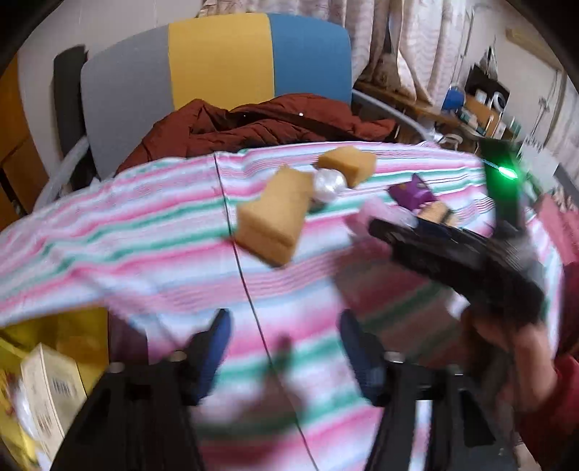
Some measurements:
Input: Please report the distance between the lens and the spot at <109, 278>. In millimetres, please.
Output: Approx. 167 millimetres.
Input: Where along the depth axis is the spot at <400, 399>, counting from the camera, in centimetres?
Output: Approx. 5.1 centimetres.
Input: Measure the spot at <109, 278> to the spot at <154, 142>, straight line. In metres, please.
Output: Approx. 0.327 metres.
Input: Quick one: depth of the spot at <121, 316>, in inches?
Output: Approx. 5.9 inches.
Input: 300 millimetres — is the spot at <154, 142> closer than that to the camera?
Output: No.
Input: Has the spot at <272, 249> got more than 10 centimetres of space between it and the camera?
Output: Yes.
